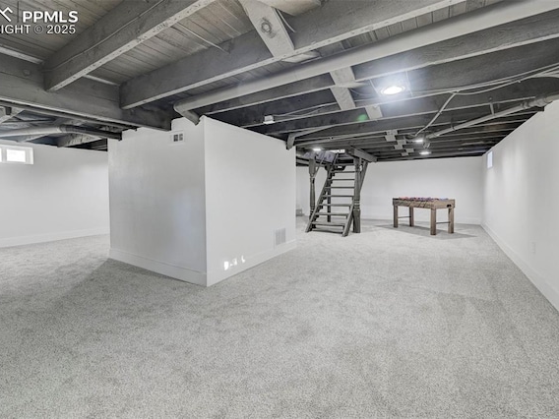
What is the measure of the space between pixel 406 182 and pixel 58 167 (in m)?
9.47

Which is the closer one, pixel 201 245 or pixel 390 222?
pixel 201 245

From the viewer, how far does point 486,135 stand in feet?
16.5

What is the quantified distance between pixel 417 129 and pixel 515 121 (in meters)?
1.17

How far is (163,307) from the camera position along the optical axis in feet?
8.57

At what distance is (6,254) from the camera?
460cm

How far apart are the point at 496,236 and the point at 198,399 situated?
615cm

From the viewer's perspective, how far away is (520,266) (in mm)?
3759

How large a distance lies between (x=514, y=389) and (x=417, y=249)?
3567 millimetres

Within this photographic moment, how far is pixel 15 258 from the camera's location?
4347mm

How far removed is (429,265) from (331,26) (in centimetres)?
354

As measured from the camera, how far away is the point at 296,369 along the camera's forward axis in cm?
173

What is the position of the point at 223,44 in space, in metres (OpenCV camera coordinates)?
(-0.39, -1.15, 1.93)

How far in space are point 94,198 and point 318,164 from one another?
5751 millimetres

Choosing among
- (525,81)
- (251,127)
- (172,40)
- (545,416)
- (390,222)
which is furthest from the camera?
(390,222)

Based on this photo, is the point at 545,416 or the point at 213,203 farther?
the point at 213,203

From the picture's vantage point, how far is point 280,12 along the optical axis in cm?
156

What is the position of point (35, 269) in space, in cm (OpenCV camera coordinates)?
(-339, 84, 374)

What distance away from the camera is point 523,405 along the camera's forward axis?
1457 millimetres

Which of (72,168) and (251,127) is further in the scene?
(72,168)

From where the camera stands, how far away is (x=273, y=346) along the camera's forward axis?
6.48 ft

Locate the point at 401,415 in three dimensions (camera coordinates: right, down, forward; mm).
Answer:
(596, 1016, 1391)

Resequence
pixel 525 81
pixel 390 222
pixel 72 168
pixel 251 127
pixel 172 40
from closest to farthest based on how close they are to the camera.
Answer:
pixel 172 40 < pixel 525 81 < pixel 251 127 < pixel 72 168 < pixel 390 222
